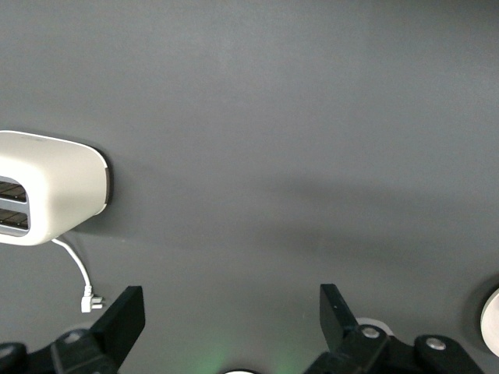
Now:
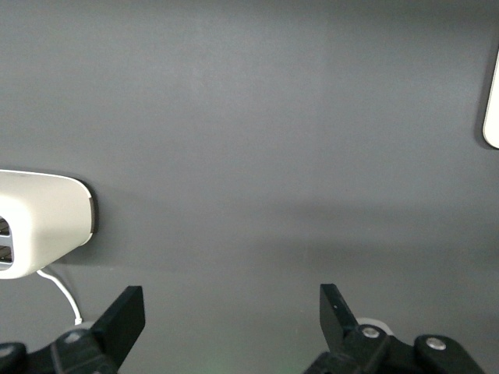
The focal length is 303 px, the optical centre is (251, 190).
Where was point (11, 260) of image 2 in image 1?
[27, 227]
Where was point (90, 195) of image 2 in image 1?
[106, 165]
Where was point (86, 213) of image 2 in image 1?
[102, 183]
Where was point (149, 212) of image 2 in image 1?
[165, 187]
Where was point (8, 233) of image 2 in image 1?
[25, 199]
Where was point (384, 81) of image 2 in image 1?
[427, 69]
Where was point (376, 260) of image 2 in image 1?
[392, 255]
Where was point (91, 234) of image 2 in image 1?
[105, 205]
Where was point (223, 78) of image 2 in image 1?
[254, 52]
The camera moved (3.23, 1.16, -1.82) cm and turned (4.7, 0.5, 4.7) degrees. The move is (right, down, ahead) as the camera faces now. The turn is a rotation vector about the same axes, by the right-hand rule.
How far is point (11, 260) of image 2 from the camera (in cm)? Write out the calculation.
In image 1: (27, 227)
Lens distortion: small
Corrected for the turn = (27, 227) rotated by (-4.7, -0.5, -4.7) degrees = (24, 272)
Shift in x = 24 - 11 = 13 px
Pixels from centre = 24 - 251 = -227 px
Depth = (focal length * move right - pixels from centre * move ahead) / shift = (303 * 3.23 - (-227) * (-1.82)) / 13 = (978.69 - 413.14) / 13 = 565.55 / 13 = 43.5 cm
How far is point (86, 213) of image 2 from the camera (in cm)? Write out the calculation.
In image 1: (102, 183)
Lens distortion: small
Corrected for the turn = (102, 183) rotated by (-4.7, -0.5, -4.7) degrees = (99, 220)
Shift in x = 99 - 86 = 13 px
Pixels from centre = 99 - 251 = -152 px
Depth = (focal length * move right - pixels from centre * move ahead) / shift = (303 * 3.23 - (-152) * (-1.82)) / 13 = (978.69 - 276.64) / 13 = 702.05 / 13 = 54.0 cm
